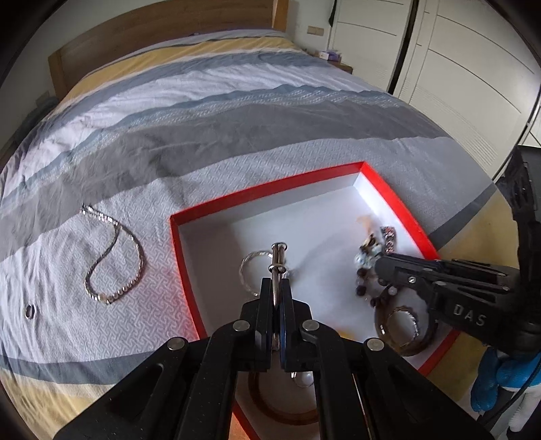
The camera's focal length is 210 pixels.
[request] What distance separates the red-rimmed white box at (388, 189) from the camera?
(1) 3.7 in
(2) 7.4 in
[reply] (2)
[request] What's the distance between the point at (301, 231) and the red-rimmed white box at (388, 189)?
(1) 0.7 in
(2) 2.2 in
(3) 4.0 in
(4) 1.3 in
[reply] (3)
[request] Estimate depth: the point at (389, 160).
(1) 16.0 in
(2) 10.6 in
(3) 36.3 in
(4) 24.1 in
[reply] (2)
